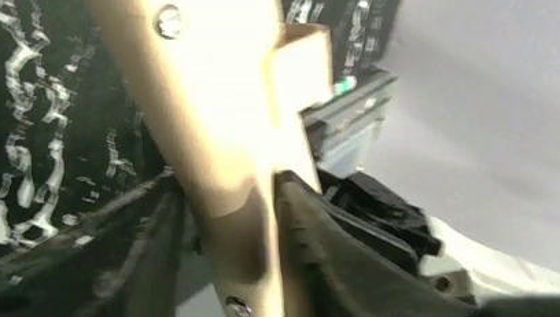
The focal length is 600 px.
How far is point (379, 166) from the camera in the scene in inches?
31.70

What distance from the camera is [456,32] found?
69.5 centimetres

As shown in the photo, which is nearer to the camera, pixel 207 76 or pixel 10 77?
pixel 207 76

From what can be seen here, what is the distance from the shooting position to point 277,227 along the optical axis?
5.48 inches

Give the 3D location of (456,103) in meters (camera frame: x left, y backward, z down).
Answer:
(-0.210, -0.725, -0.067)

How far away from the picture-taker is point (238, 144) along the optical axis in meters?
0.134

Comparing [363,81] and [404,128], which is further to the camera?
[404,128]

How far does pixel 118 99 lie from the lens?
0.313 metres

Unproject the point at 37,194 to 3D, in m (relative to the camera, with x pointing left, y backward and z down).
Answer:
(0.121, -0.290, 0.018)

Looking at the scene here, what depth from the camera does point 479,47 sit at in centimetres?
68.8

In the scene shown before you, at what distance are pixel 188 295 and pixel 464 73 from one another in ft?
1.362

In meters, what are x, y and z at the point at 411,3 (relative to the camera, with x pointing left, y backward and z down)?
(-0.154, -0.706, -0.184)

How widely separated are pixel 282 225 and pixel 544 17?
604mm

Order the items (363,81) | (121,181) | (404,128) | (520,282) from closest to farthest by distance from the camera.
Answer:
(121,181), (520,282), (363,81), (404,128)

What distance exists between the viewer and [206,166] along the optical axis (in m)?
0.129

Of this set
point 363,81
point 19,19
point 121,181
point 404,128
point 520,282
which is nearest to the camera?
point 19,19

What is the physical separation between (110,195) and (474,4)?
497 mm

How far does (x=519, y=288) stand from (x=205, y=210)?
1.233ft

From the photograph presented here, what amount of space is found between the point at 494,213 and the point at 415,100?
0.545ft

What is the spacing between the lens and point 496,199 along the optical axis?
2.430ft

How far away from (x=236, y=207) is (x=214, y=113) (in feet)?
0.079

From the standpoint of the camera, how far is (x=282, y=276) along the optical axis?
0.469 ft

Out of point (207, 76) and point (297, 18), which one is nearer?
point (207, 76)
